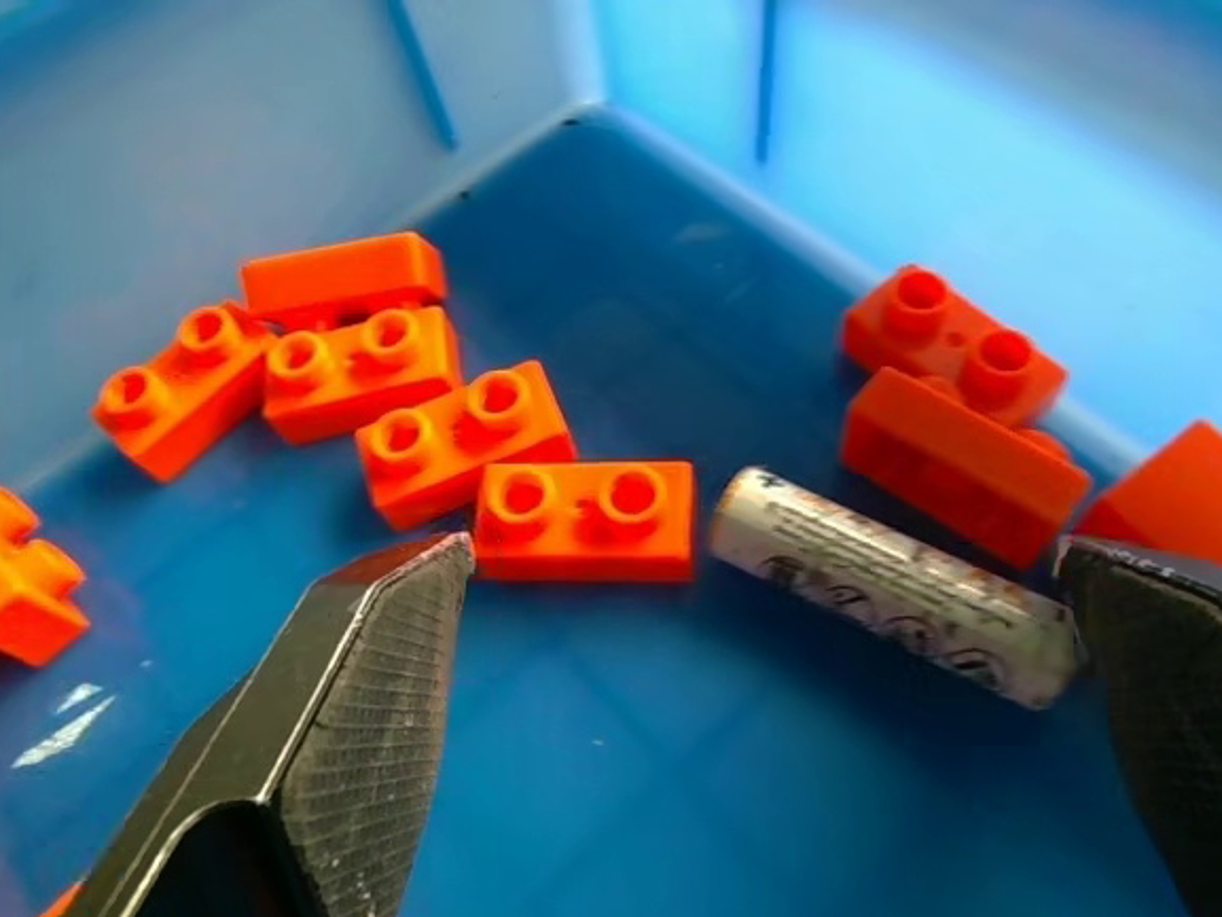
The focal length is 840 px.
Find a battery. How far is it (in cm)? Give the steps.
Pixel: (987, 630)
Edges: (721, 501), (1075, 671)
Size in the image = sqrt((1075 - 721)^2 + (671 - 501)^2) = 393 px
Actual size: about 5.1 cm
Distance = focal length * actual size / size in the image = 840 * 5.1 / 393 = 10.9 cm
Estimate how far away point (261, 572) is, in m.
0.14
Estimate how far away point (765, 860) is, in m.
0.11
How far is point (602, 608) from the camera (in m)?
0.13
